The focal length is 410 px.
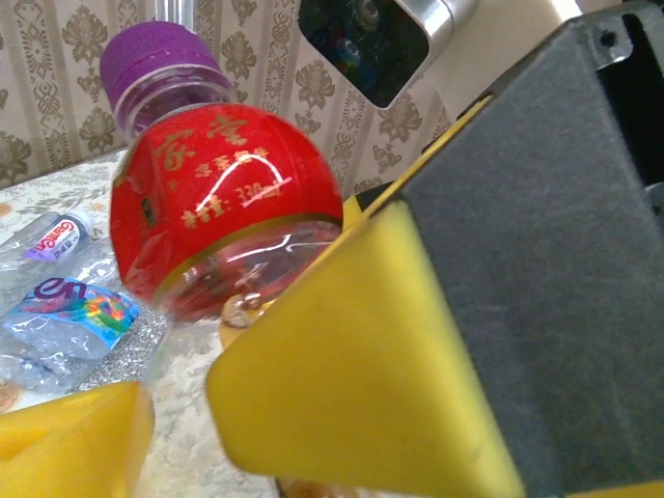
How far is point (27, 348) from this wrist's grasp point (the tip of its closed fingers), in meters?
0.338

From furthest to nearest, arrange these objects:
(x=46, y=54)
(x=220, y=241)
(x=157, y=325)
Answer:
(x=46, y=54) → (x=157, y=325) → (x=220, y=241)

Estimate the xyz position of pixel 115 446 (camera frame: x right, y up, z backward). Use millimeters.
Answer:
(-44, -40, -80)

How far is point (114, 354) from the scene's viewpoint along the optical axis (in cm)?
36.5

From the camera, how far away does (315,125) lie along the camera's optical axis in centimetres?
64.3

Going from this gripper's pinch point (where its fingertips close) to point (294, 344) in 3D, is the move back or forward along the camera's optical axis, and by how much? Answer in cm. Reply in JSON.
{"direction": "back", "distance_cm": 4.5}

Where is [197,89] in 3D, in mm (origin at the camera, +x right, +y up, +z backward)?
(-36, 41, -104)

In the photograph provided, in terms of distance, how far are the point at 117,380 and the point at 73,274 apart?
10.6cm

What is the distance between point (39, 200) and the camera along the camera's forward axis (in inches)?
19.82

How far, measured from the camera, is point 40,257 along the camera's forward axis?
37.5cm

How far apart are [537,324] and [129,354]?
0.398m

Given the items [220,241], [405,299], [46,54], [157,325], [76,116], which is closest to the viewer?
[405,299]

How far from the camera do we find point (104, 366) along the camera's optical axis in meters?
0.355

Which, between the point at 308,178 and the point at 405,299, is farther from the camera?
the point at 308,178

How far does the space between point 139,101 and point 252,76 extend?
60.4 centimetres

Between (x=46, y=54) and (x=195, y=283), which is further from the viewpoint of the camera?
(x=46, y=54)

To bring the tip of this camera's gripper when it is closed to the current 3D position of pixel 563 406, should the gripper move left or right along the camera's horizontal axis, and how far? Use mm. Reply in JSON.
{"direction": "right", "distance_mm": 23}

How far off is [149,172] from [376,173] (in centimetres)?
57.1

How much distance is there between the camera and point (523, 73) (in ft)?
0.153

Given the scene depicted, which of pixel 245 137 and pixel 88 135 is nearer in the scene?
pixel 245 137

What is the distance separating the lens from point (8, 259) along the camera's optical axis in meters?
0.367

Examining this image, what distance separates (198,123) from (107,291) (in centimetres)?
33.0

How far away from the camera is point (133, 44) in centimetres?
10.1

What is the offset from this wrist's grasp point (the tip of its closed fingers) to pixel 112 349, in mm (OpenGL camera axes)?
(-192, -51, -249)

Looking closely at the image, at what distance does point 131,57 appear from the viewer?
10.0 centimetres

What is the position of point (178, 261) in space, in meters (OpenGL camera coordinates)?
(-0.032, -0.003, -0.083)

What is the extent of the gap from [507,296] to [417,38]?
0.089m
